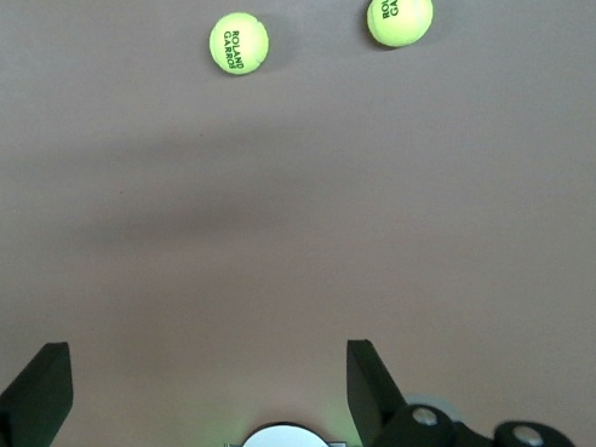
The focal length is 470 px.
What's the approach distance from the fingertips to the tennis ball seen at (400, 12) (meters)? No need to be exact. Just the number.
0.35
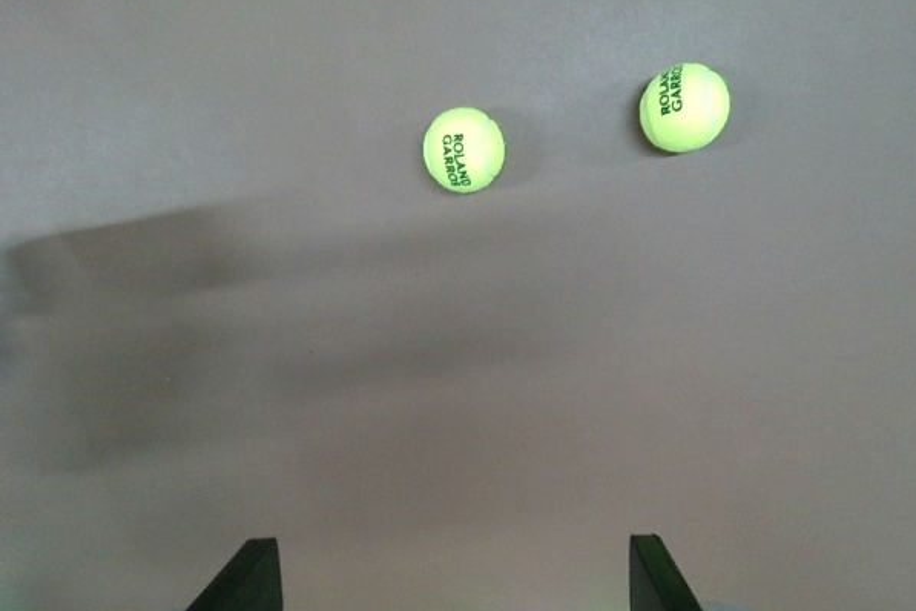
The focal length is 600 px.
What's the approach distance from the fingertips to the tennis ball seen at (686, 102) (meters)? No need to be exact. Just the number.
0.31
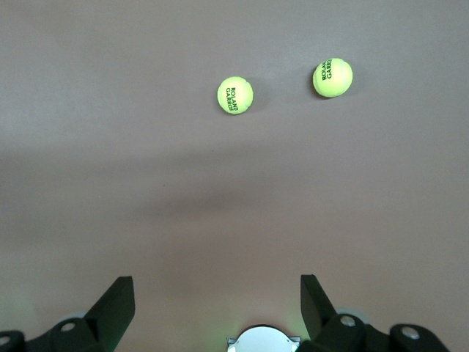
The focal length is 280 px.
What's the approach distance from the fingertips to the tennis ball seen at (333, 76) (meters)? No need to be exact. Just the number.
0.35
